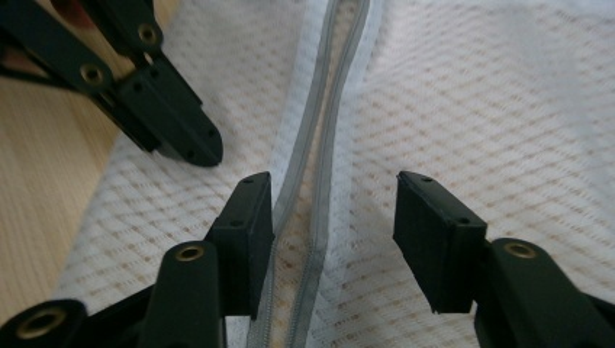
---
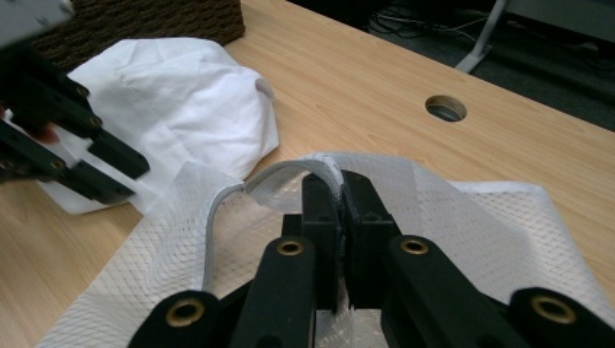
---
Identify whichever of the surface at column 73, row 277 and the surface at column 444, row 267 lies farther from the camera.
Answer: The surface at column 73, row 277
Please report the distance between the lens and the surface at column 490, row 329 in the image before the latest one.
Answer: Roughly 0.063 m
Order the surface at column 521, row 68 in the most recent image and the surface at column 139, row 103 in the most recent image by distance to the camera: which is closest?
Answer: The surface at column 139, row 103 in the most recent image
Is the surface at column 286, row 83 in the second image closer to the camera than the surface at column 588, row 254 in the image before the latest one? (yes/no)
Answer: No
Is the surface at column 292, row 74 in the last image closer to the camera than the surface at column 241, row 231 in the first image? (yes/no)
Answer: No
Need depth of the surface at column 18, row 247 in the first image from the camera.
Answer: Roughly 0.121 m
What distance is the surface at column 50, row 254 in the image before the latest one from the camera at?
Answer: Roughly 0.120 m
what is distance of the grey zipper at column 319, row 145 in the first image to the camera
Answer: Roughly 0.134 m
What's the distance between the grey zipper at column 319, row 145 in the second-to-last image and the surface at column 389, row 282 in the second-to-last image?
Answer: Roughly 0.060 m
